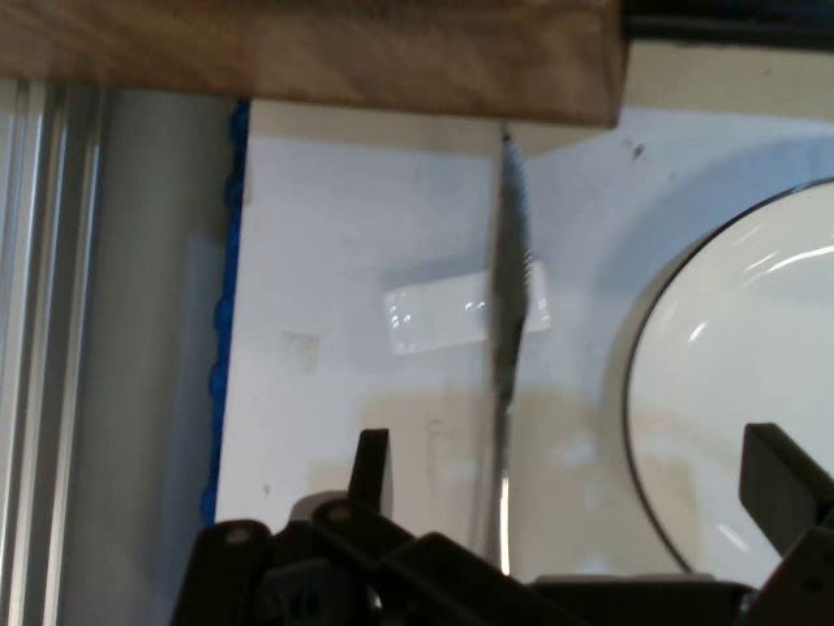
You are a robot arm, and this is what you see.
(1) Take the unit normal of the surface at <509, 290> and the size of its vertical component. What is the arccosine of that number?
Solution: ~10 degrees
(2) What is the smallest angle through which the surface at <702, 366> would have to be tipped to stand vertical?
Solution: ~65 degrees
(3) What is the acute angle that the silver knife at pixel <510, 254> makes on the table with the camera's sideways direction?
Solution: ~88 degrees
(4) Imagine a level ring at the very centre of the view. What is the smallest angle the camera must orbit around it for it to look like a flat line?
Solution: ~73 degrees
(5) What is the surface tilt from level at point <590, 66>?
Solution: ~88 degrees
